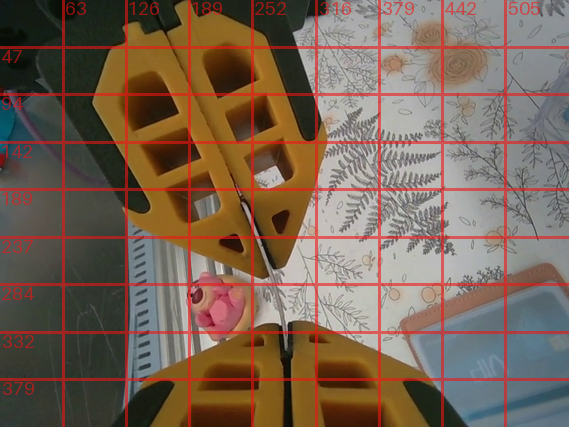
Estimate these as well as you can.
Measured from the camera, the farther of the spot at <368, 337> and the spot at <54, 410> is the spot at <54, 410>.
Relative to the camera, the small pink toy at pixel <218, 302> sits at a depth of 29.7 centimeters.
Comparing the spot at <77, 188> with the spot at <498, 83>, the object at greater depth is the spot at <77, 188>.
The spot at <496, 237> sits 24.3 centimeters from the camera.
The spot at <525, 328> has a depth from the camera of 21.3 centimeters.
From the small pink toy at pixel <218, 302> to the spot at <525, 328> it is 22.1 centimeters.
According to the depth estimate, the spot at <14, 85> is 10.2 centimeters from the camera.
